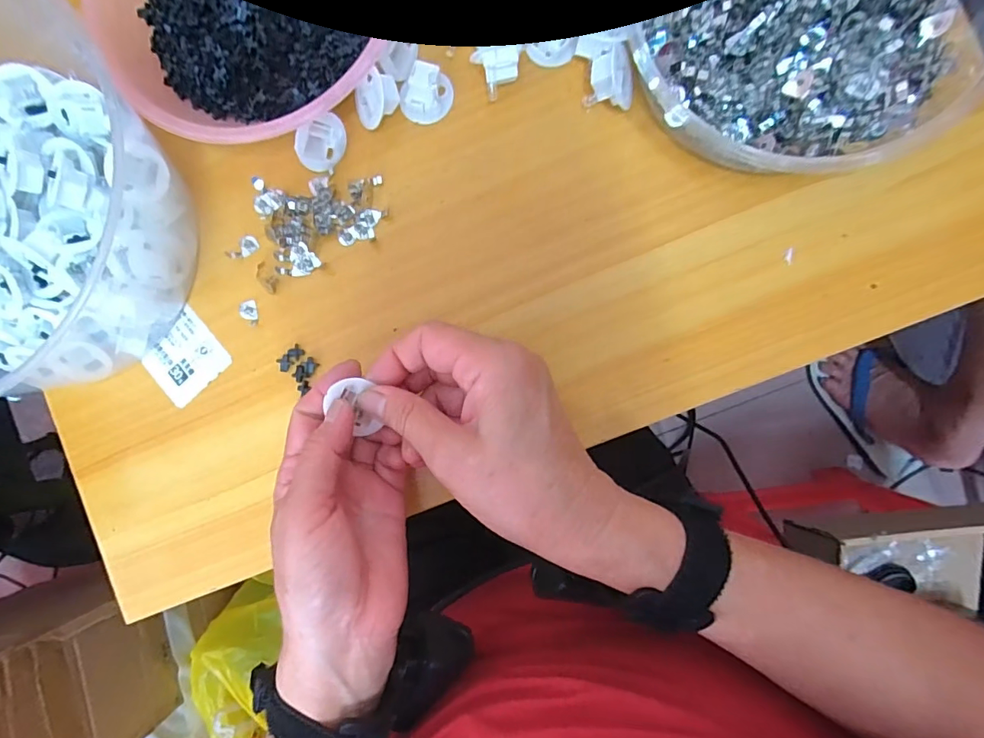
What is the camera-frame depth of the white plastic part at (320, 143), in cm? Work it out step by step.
Edge pixels: (329, 112), (329, 173)
Real size across the line of sight: about 3.8 cm
Apparent size = 173 - 112 = 61 px
Focal length: about 490 px
Depth = focal length * real size / apparent size = 490 * 3.8 / 61 = 30.5 cm
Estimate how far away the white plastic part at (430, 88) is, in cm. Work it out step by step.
Edge pixels: (424, 60), (424, 125)
Real size across the line of sight: about 3.9 cm
Apparent size = 125 - 60 = 65 px
Depth = focal length * real size / apparent size = 490 * 3.9 / 65 = 29.4 cm
